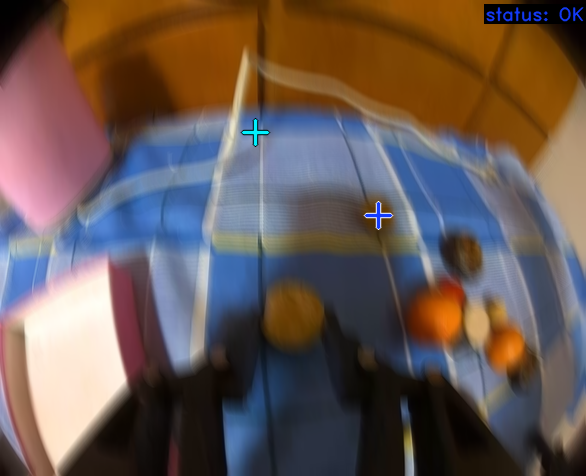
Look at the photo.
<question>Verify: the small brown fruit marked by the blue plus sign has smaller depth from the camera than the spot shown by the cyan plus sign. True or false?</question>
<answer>true</answer>
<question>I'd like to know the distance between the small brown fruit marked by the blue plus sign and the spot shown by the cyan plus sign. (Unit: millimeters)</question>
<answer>approximately 163 mm</answer>
